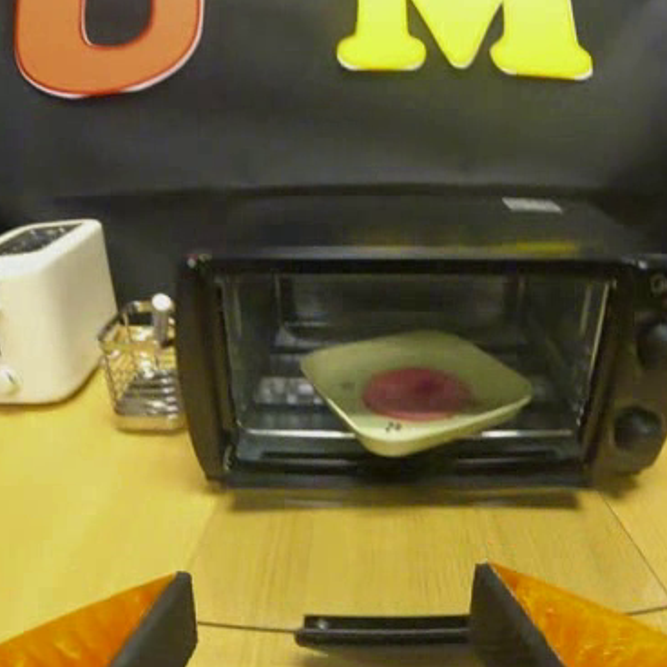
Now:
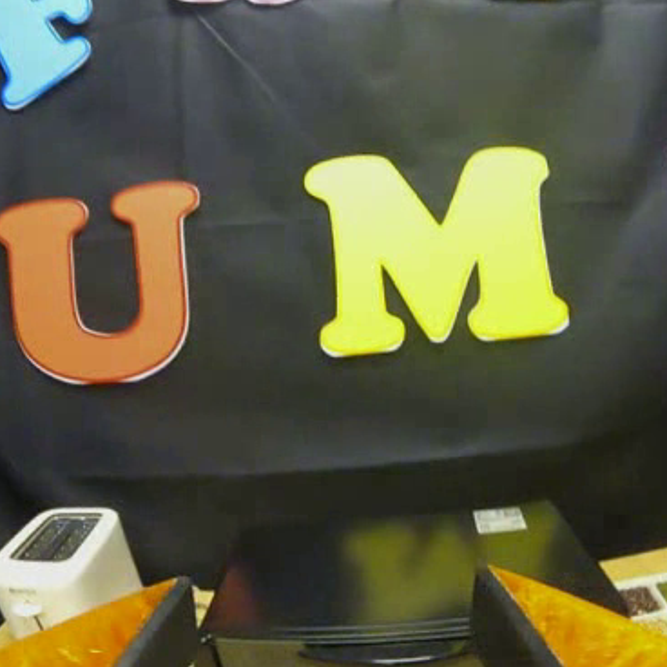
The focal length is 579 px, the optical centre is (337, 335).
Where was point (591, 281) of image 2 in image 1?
[616, 43]
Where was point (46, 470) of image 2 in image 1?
[27, 192]
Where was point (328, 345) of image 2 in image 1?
[345, 57]
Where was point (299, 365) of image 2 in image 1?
[312, 81]
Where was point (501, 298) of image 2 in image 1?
[525, 38]
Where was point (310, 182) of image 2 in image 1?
out of view
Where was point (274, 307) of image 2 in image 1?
[291, 24]
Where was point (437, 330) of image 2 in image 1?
[459, 56]
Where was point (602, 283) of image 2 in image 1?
[627, 47]
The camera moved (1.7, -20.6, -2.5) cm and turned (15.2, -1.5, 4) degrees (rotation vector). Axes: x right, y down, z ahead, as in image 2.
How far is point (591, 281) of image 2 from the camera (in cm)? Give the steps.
Same point in image 1: (616, 43)
Lens distortion: too large to triangulate
Depth ~ 74.1 cm
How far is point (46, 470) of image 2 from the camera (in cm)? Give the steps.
Same point in image 1: (27, 192)
Lens distortion: too large to triangulate
Depth ~ 71.8 cm
